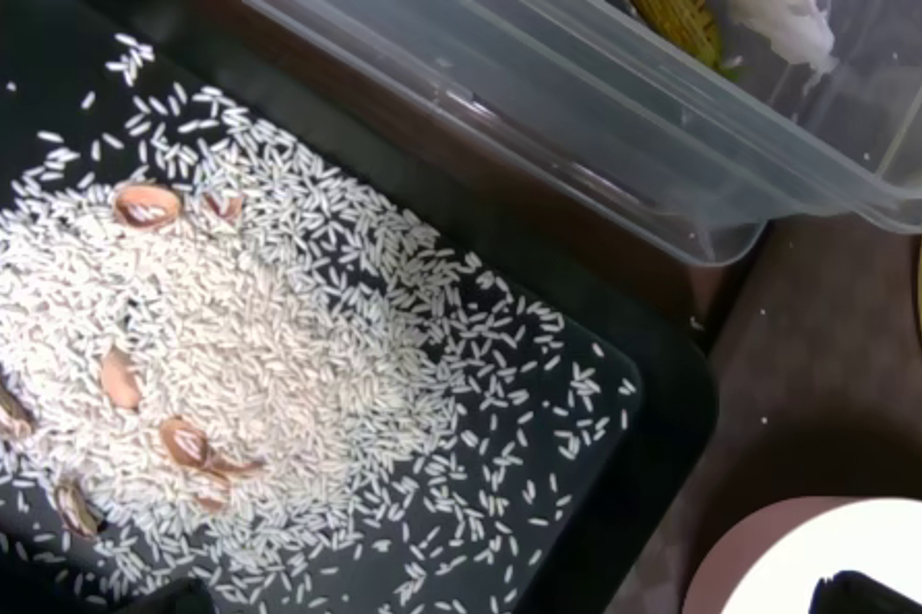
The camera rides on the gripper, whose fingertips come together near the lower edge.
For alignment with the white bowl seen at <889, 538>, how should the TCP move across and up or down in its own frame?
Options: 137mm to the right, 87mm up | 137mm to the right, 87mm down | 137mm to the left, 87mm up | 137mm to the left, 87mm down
137mm to the right, 87mm down
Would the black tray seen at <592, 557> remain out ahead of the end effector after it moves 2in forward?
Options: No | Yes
Yes
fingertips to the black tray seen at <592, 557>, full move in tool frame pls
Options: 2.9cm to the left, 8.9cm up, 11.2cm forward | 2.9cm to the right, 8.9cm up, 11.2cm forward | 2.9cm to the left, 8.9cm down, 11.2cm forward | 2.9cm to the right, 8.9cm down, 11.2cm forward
2.9cm to the right, 8.9cm down, 11.2cm forward
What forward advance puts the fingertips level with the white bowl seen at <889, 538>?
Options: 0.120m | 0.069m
0.120m
